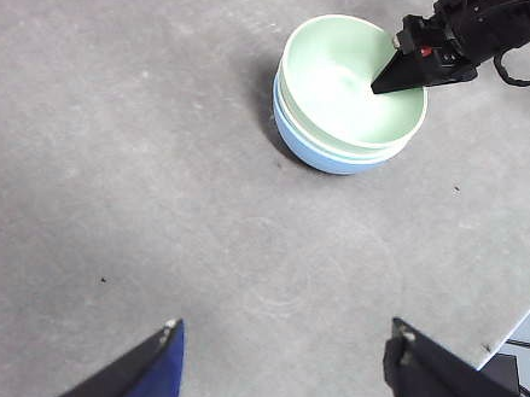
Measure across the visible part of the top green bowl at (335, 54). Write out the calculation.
Physical span ≈ 14.5 cm
Edge pixels: (286, 44), (423, 118)
Apparent span = √((423 − 286)² + (118 − 44)²) = 156 px
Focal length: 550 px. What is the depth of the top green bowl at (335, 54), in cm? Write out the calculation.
Distance = focal length × physical span / apparent span = 550 × 14.5 / 156 = 51.1 cm
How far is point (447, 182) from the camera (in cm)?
56.3
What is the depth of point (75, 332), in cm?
42.1
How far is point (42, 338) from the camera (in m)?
0.414
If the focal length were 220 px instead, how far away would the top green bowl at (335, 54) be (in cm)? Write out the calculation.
Distance = focal length × physical span / apparent span = 220 × 14.5 / 156 = 20.4 cm
